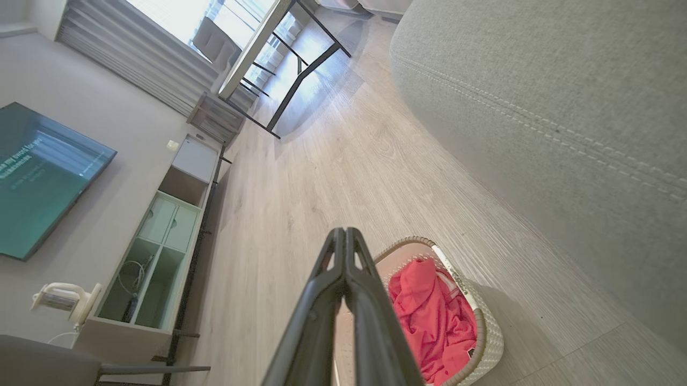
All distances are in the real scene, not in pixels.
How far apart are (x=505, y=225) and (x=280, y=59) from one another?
361.1 cm

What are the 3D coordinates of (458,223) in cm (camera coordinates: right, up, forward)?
(25.3, -6.8, 58.1)

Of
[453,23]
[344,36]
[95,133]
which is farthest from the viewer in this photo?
[95,133]

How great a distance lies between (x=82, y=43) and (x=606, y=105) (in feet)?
15.80

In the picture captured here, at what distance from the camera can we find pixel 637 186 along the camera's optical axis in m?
0.16

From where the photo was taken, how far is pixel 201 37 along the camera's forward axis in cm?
307.0

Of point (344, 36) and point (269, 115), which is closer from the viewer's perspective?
point (344, 36)

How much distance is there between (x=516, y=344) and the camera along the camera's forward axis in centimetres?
40.8

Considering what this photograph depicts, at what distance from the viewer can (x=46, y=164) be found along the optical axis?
81.11 inches

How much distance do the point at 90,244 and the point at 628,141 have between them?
2.72m

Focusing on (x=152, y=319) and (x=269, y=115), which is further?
(x=269, y=115)

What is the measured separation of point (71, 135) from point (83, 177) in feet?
1.80

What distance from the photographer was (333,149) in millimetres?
1212

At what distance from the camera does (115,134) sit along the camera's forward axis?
280.8cm

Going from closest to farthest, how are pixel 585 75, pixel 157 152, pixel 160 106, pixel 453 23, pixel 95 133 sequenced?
pixel 585 75
pixel 453 23
pixel 95 133
pixel 157 152
pixel 160 106

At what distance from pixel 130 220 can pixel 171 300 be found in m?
1.14

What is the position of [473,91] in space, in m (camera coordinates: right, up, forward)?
(0.127, 0.098, 0.258)

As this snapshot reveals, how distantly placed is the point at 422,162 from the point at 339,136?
1.839 ft

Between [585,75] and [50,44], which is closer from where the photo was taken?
[585,75]

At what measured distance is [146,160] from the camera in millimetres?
2880

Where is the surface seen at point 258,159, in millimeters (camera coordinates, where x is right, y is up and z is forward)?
(-677, 264, 2145)

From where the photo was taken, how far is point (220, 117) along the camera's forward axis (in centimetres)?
370.4

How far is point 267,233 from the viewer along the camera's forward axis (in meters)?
1.34
